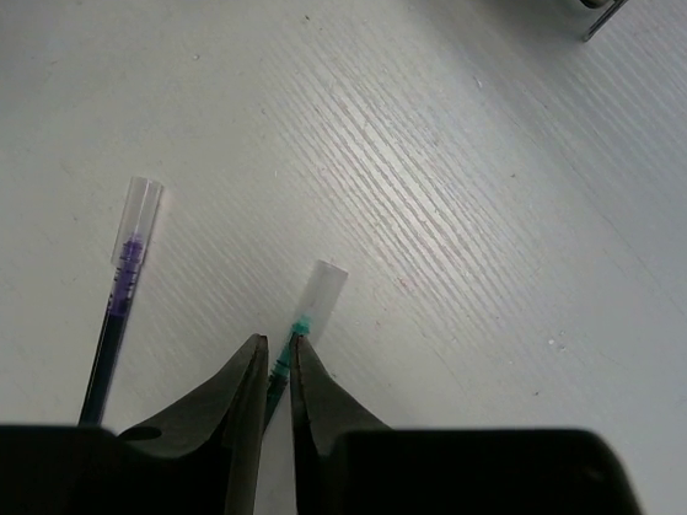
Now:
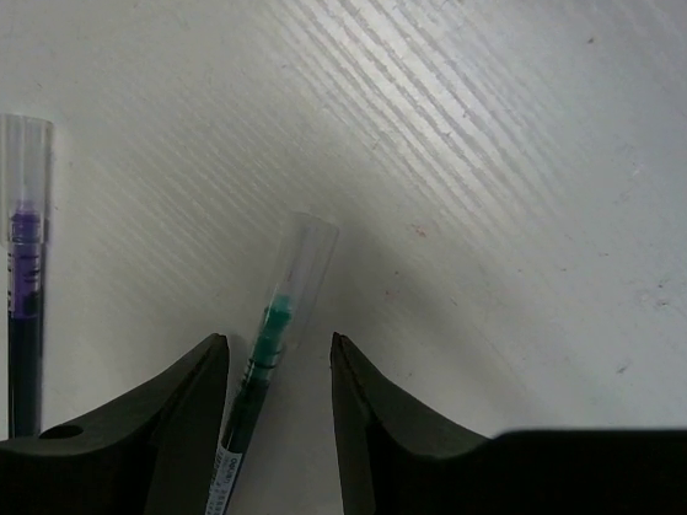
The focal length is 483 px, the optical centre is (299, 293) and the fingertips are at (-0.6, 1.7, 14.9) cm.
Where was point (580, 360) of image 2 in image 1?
[508, 384]
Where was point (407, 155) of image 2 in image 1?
[397, 232]
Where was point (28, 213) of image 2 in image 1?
[137, 241]
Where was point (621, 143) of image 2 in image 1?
[533, 238]
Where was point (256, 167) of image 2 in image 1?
[297, 230]
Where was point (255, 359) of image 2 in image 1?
[281, 360]
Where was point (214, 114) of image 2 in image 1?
[274, 193]
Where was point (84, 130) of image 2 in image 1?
[184, 193]
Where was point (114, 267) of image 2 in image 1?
[187, 287]
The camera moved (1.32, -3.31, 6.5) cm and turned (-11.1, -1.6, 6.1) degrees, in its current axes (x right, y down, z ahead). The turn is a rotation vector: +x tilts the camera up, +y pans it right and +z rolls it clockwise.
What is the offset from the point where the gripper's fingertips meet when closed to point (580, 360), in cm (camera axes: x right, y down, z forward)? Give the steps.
In image 1: (508, 384)
Lens distortion: small
Without the rotation = (508, 384) rotated by (11.1, 1.6, -6.1) degrees = (525, 267)
Parallax in y = 267 - 360 = -93 px
Pixels from centre = 267 - 293 = -26 px
Depth = (focal length · move down - pixels from centre · move ahead) / parallax = (483 · (-3.31) - (-26) · 6.5) / (-93) = (-1598.73 - (-169)) / (-93) = -1429.73 / (-93) = 15.4 cm
Right of the camera ≈ 9.1 cm
Down from the camera ≈ 2.2 cm
From the fingertips = (right, down, depth) - fingertips = (9.1, 2.2, 15.4) - (-0.6, 1.7, 14.9) = (9.7, 0.5, 0.5) cm
Between the fingers? no
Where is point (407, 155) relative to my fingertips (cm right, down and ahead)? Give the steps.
In image 1: (397, 232)
Lens distortion: small
Without the rotation = (397, 232) rotated by (11.1, 1.6, -6.1) degrees = (404, 121)
Parallax in y = 121 - 155 = -34 px
Pixels from centre = 121 - 293 = -172 px
Depth = (focal length · move down - pixels from centre · move ahead) / parallax = (483 · (-3.31) - (-172) · 6.5) / (-34) = (-1598.73 - (-1118)) / (-34) = -480.73 / (-34) = 14.1 cm
Right of the camera = (x - centre x) · depth / focal length = (407 - 299) · 14.1 / 483 = 3.2 cm
Down from the camera = (y - centre y) · depth / focal length = (155 - 293) · 14.1 / 483 = -4.0 cm
From the fingertips = (right, down, depth) - fingertips = (3.2, -4.0, 14.1) - (-0.6, 1.7, 14.9) = (3.8, -5.7, -0.8) cm
Between the fingers? no
